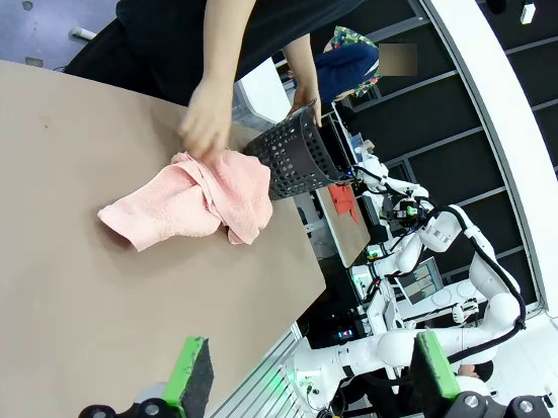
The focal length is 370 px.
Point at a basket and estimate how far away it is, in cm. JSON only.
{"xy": [291, 149], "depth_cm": 94.2}
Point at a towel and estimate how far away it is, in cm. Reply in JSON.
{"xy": [191, 197], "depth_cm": 64.3}
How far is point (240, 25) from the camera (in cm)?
60.8
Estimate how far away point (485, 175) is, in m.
4.512
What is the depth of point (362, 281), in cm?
222.1
